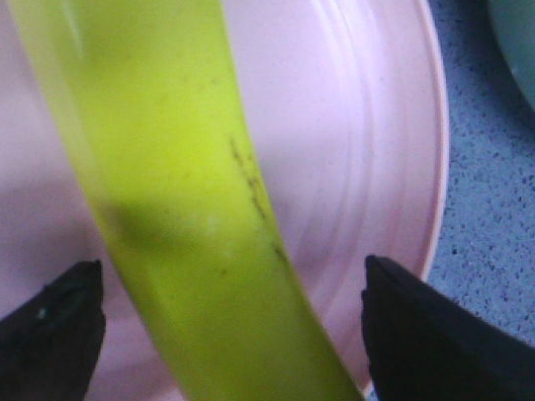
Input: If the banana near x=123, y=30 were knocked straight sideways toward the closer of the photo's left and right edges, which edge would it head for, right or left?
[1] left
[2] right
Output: 1
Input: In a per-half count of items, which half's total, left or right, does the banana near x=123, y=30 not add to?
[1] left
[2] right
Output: 2
